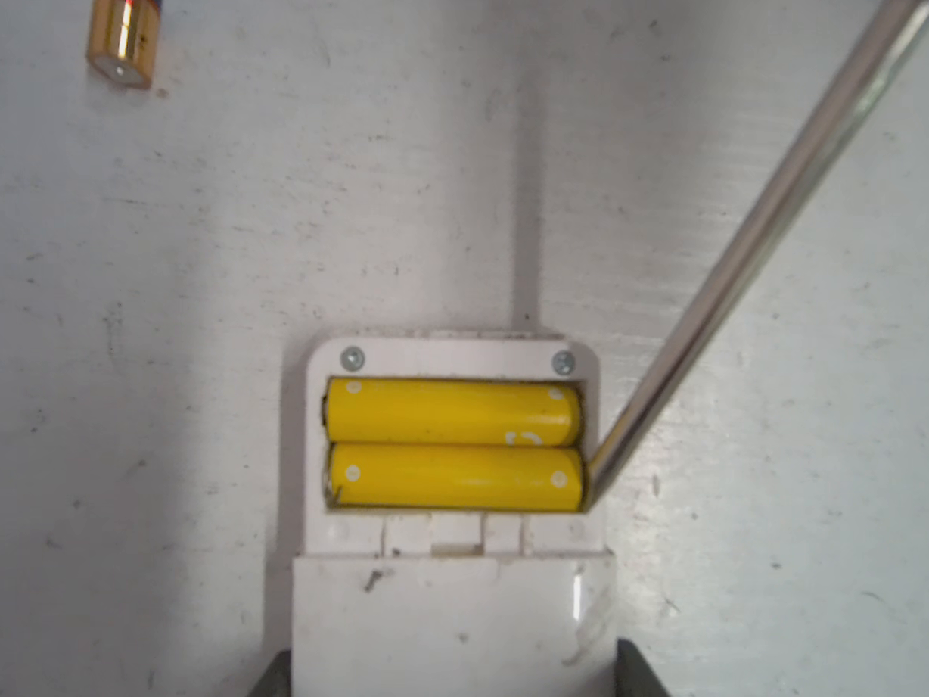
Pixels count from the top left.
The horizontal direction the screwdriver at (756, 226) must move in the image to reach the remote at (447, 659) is left.
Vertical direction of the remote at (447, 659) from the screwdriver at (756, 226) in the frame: down
